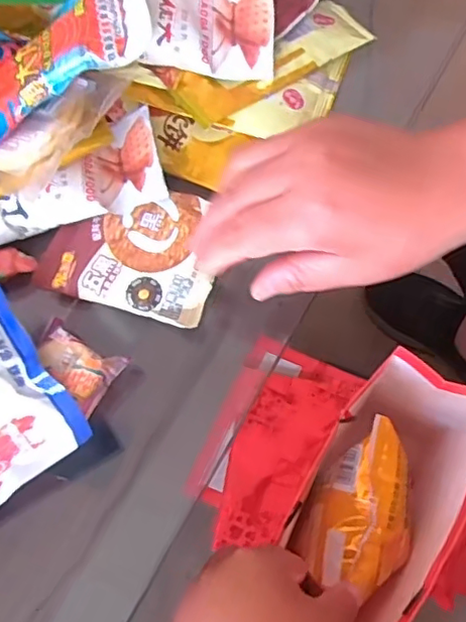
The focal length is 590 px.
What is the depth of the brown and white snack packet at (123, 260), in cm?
36.7
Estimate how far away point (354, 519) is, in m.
0.419
